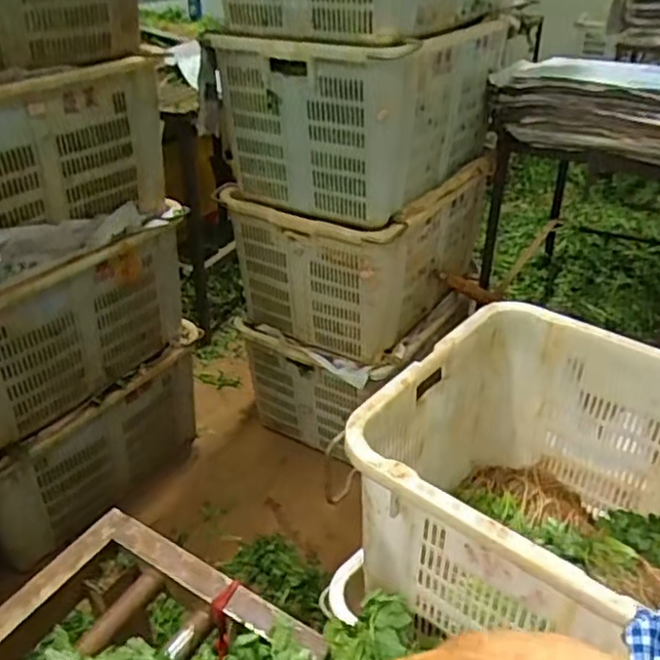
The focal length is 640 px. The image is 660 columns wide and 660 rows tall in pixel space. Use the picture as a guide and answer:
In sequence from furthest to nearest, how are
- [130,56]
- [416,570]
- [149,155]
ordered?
[149,155], [130,56], [416,570]

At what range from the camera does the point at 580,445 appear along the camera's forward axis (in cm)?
111.4

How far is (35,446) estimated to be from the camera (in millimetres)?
1357

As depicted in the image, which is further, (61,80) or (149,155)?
(149,155)

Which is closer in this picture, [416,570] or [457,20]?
[416,570]

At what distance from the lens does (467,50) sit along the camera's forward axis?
4.631 feet

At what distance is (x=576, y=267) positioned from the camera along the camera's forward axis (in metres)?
2.529

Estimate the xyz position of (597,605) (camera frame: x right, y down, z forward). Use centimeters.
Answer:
(25.2, 26.0, 60.7)

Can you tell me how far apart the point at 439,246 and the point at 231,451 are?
2.663ft

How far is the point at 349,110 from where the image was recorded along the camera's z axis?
1218 millimetres

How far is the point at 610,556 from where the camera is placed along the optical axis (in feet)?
3.177

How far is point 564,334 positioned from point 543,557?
0.458 metres

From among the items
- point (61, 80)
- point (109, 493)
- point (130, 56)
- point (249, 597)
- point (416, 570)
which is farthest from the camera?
point (109, 493)

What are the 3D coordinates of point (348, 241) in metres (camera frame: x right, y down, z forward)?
(0.038, -0.186, 1.358)

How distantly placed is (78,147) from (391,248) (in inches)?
25.53

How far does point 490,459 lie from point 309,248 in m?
0.597

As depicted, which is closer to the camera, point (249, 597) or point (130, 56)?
point (249, 597)

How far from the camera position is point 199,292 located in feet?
7.772

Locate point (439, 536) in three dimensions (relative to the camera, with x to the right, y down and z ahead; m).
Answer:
(0.129, 0.242, 0.754)

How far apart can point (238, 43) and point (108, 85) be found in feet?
0.861

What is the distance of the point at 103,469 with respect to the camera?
155.6 centimetres

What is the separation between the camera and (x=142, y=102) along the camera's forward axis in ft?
4.292

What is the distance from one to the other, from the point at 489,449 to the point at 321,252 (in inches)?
22.01
